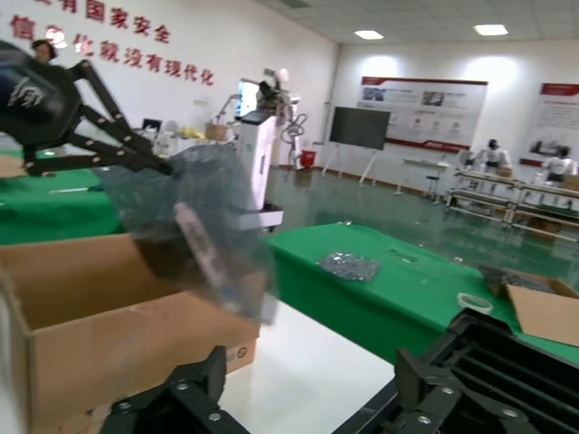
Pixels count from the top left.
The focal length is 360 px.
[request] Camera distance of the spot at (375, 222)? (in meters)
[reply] 4.796 meters
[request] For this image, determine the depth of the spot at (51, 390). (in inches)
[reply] 14.0 inches
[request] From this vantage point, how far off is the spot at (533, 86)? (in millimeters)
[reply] 5776 millimeters
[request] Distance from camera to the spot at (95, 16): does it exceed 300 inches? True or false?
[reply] false
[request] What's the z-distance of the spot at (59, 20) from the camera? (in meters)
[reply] 4.593 meters
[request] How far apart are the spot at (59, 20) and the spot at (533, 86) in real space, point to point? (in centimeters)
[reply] 714.2 centimeters
